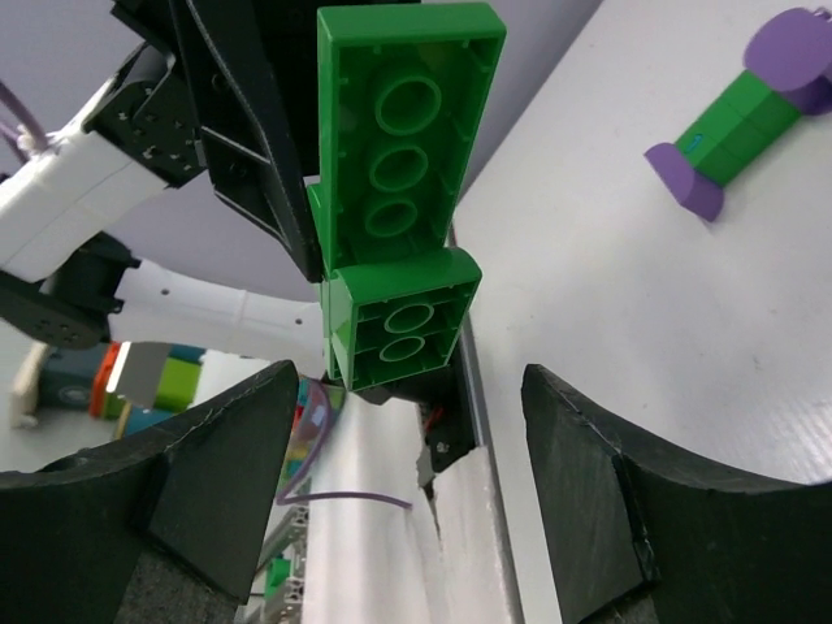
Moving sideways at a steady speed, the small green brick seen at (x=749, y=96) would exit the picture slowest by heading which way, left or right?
left

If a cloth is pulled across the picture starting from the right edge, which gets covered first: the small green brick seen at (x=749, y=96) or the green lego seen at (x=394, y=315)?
the small green brick

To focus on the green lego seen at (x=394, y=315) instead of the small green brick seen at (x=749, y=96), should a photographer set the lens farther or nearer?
nearer

